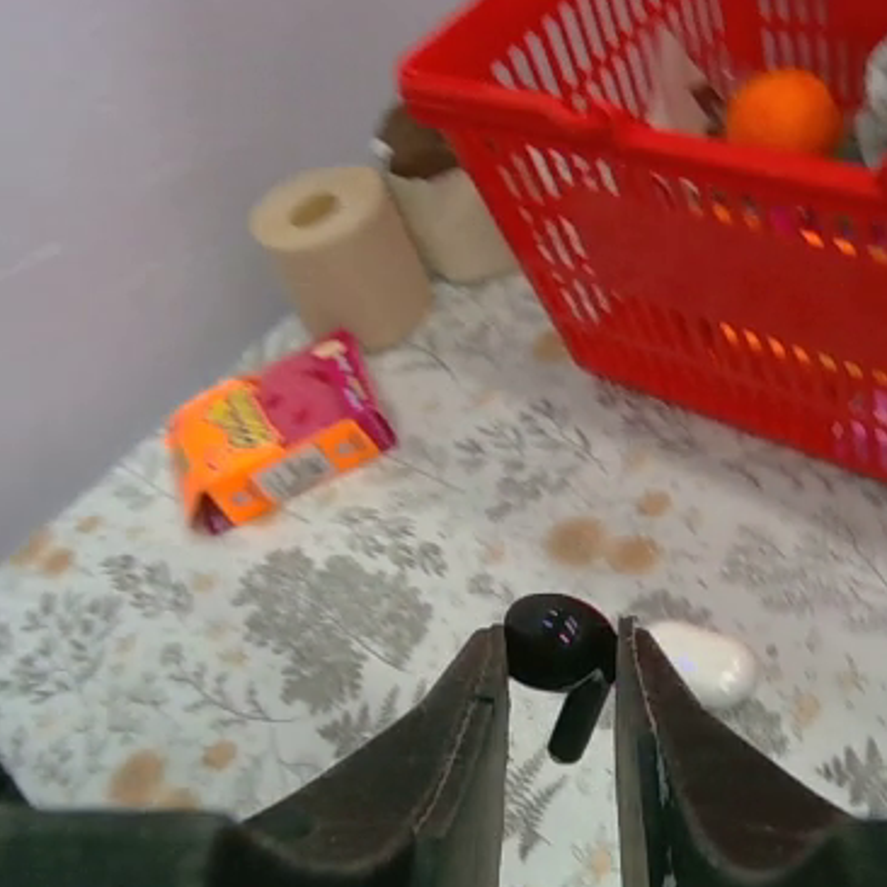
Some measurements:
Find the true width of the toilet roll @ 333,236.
9.8 cm
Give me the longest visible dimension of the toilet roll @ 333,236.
14.3 cm
